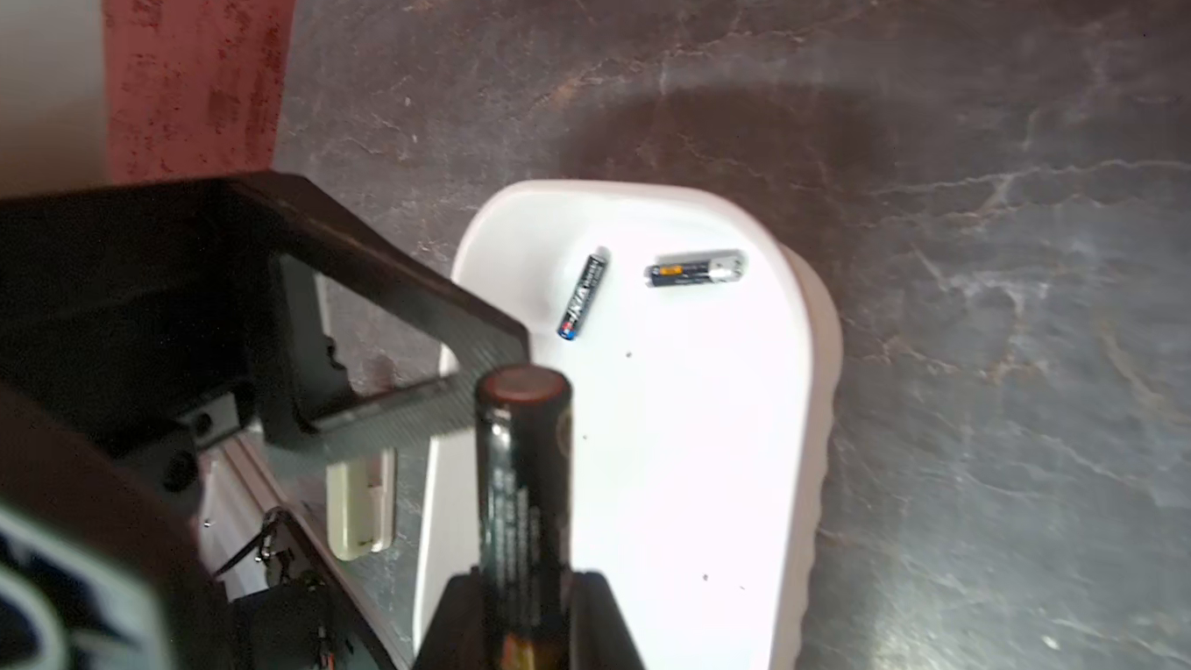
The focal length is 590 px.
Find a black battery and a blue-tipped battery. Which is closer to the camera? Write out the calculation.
Black battery: pixel (525, 422), depth: about 7.7 cm
Blue-tipped battery: pixel (583, 294), depth: about 29.2 cm
Depths: 7.7 < 29.2
Closer to the camera: black battery
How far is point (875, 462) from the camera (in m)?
0.21
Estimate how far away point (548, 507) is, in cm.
8.0
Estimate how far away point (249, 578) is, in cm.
56.6
